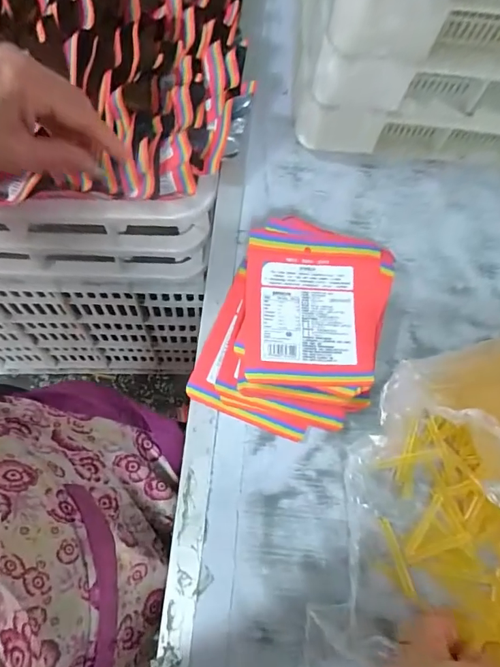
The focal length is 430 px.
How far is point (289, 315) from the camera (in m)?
0.366
